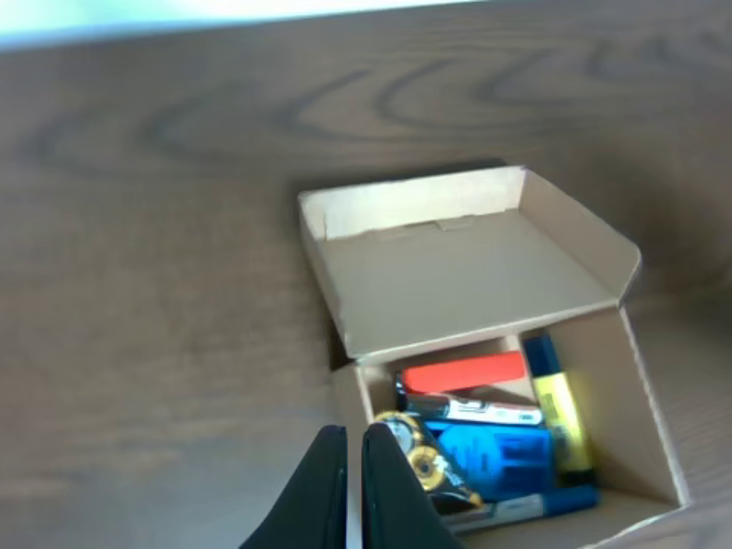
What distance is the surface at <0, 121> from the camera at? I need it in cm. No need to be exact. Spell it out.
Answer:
Thirty-seven centimetres.
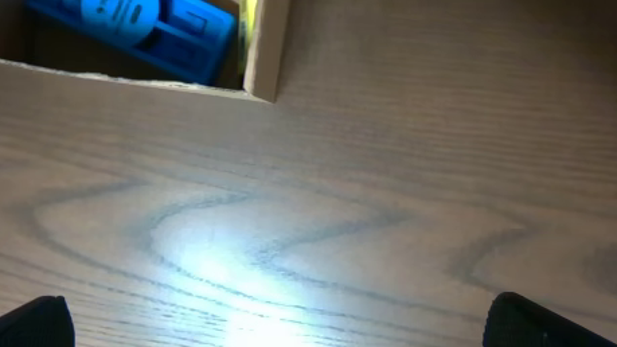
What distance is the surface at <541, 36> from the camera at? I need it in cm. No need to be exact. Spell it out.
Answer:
Thirty centimetres.
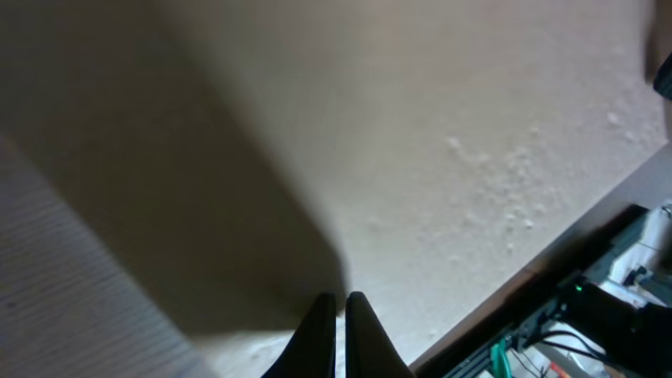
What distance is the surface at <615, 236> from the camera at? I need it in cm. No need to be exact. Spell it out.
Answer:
Forty-nine centimetres.
